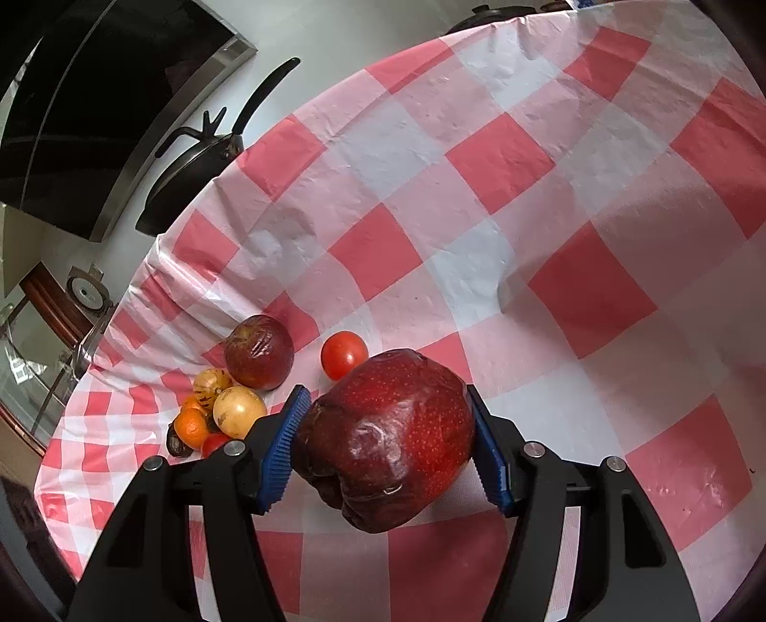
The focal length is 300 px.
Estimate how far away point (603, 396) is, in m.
0.105
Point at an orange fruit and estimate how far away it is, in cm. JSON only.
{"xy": [190, 424], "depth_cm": 23.3}
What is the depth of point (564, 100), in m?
0.125
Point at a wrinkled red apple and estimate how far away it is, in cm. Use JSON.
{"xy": [387, 439], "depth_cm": 7.4}
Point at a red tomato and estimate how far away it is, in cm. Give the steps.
Position in the image: (344, 350)
Edge pixels: (322, 367), (361, 338)
Apparent size = √((361 - 322)² + (367 - 338)²) = 49 px
Physical size ≈ 3.3 cm
Distance from the camera = focal length × physical size / apparent size = 300 × 3.3 / 49 = 20.2 cm
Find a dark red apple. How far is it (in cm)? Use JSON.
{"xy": [259, 350], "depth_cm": 22.6}
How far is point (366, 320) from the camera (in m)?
0.233
